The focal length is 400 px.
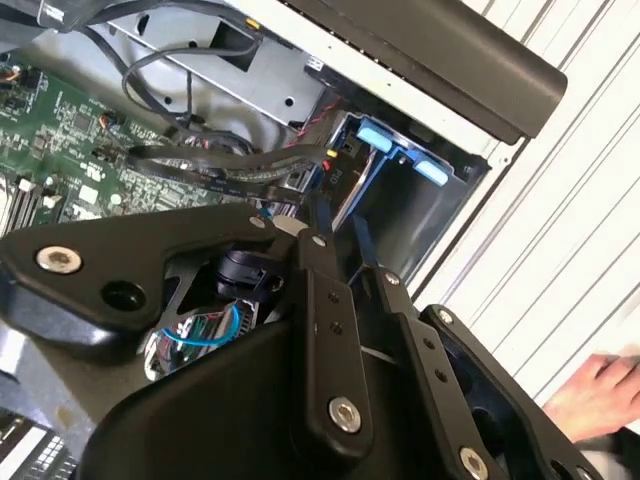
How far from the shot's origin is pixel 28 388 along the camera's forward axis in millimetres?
69

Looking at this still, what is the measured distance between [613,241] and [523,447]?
35.2cm

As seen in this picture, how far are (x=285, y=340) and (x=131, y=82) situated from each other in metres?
0.30

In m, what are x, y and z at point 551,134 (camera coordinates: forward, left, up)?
(0.325, -0.193, 0.086)

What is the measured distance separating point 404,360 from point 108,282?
66 millimetres

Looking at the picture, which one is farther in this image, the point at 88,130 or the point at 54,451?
the point at 54,451

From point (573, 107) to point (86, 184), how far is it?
15.93 inches

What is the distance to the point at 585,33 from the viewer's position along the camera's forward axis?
299 millimetres

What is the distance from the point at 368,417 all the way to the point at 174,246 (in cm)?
5.5

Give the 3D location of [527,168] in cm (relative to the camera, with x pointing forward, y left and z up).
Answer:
(33.5, -17.8, 6.0)

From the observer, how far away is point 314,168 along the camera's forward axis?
0.20 metres

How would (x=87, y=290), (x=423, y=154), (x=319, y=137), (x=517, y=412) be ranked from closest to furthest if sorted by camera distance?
(x=87, y=290) < (x=517, y=412) < (x=423, y=154) < (x=319, y=137)

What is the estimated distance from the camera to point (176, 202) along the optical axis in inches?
13.11

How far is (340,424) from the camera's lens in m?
0.07

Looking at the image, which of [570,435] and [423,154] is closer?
[423,154]

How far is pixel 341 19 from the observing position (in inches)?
6.10

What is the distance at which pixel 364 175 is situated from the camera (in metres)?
0.20

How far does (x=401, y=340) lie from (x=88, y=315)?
0.227 feet

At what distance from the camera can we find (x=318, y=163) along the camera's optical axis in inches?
7.40

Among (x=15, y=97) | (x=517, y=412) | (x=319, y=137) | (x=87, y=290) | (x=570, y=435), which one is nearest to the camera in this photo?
(x=87, y=290)

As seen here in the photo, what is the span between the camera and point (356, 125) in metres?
0.19

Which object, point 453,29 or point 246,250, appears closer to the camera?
point 246,250

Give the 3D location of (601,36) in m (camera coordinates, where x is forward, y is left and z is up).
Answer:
(0.299, -0.216, 0.154)
